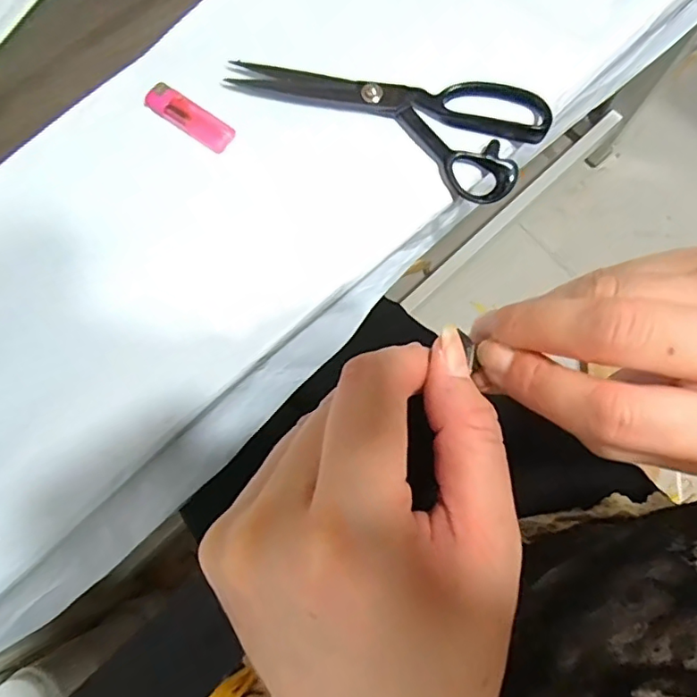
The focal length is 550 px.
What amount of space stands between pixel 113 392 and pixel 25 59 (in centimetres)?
28.9

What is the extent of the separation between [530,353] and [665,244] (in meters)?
1.253

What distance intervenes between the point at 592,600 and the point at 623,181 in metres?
1.135

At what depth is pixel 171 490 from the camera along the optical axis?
18.19 inches

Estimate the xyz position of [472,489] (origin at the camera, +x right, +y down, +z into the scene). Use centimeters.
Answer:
(3.3, 3.8, 14.8)

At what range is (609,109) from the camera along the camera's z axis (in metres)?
1.051

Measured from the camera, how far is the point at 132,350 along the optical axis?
1.306 feet

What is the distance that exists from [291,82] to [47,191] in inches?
8.09

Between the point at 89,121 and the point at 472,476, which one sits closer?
the point at 472,476

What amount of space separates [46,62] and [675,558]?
1.816 feet

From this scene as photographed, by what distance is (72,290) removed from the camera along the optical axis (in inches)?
16.10

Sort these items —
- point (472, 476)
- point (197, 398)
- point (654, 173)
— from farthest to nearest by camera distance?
point (654, 173)
point (197, 398)
point (472, 476)

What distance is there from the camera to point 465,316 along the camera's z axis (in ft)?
3.950

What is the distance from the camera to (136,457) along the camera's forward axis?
1.232 ft

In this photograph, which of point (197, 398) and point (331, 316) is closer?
point (197, 398)

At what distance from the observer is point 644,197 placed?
1.189 metres

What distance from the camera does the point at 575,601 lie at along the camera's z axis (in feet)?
0.917

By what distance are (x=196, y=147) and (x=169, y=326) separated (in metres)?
0.145

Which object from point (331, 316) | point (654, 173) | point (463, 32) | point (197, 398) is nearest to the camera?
point (197, 398)

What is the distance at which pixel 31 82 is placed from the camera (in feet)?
1.456

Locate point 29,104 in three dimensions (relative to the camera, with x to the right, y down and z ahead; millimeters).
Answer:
(-254, -195, 439)

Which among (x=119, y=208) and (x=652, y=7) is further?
(x=652, y=7)

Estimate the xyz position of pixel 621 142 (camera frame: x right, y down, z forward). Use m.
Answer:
(0.576, -0.434, 1.160)
